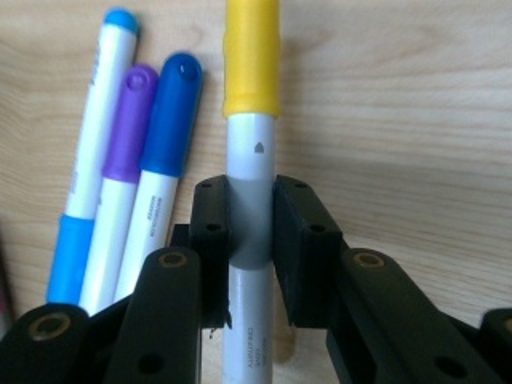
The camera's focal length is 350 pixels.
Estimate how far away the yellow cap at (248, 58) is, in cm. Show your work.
Actual size ≈ 1.4 cm
Endpoints: (224, 58), (277, 58)
Size in the image = 277 − 224 = 53 px
Distance from the camera = focal length × actual size ÷ size in the image = 350 × 1.4 ÷ 53 = 9.2 cm
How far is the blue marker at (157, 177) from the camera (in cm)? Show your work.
Actual size ≈ 1.4 cm
Endpoints: (140, 174), (176, 182)
Size in the image = √((176 − 140)² + (182 − 174)²) = 37 px
Distance from the camera = focal length × actual size ÷ size in the image = 350 × 1.4 ÷ 37 = 13.2 cm
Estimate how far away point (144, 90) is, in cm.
13.4
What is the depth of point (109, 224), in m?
0.14
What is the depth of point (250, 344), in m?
0.09
